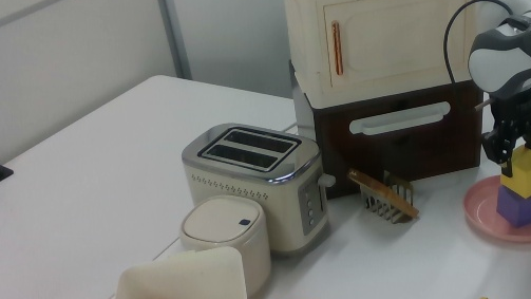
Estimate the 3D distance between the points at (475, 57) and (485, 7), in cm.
11.5
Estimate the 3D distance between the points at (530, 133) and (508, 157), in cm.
5.8
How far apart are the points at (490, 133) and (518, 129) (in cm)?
5.1
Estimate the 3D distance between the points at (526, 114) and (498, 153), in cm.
8.4
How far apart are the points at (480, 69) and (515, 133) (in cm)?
23.6
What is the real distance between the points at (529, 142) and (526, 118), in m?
0.06
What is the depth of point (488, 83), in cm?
92.5
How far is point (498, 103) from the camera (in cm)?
108.4
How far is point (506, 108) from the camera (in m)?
1.08
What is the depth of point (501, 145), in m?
1.14
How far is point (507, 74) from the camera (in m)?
0.89
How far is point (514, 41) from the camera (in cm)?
86.3
